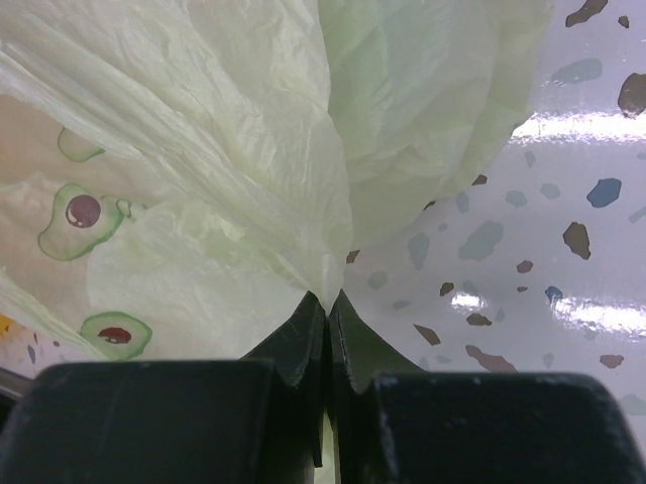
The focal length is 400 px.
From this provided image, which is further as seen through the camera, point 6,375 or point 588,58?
point 6,375

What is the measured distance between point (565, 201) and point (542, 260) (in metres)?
0.033

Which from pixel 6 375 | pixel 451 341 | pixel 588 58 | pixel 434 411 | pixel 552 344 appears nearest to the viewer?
pixel 434 411

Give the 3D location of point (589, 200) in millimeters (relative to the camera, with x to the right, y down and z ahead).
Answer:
(130, -24, 197)

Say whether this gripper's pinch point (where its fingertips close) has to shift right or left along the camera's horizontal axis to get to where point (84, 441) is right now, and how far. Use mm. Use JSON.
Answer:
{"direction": "left", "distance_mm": 17}

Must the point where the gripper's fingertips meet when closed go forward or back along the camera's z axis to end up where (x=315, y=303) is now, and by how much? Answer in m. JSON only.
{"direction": "back", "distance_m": 0.026}

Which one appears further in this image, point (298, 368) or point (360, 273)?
point (360, 273)

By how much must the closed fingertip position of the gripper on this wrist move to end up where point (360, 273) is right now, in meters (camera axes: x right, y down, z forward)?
(0.020, -0.002, 0.105)

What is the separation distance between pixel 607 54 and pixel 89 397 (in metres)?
0.239

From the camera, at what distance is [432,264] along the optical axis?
0.234 meters

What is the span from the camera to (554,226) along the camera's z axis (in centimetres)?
20.5

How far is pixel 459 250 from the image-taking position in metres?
0.226

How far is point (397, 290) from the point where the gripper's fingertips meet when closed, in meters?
0.105

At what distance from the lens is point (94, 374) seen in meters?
0.033

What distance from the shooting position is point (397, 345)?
0.822ft

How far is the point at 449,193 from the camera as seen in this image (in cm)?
22.2

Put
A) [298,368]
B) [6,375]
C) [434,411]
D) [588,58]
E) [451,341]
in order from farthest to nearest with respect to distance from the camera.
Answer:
[6,375], [451,341], [588,58], [298,368], [434,411]

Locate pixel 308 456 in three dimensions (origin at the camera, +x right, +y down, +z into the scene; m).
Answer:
(-0.004, 0.034, 0.064)

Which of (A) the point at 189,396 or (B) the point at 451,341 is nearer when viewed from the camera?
(A) the point at 189,396

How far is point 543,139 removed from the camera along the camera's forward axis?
20.1 centimetres

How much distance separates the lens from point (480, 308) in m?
0.226

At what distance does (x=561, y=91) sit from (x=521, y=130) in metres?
0.025

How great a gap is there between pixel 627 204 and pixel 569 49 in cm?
8.0

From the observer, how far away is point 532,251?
211mm

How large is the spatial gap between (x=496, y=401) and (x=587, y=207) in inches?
8.07

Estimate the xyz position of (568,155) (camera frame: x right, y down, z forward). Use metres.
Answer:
(0.119, -0.047, 0.198)

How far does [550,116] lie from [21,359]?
55.2 cm
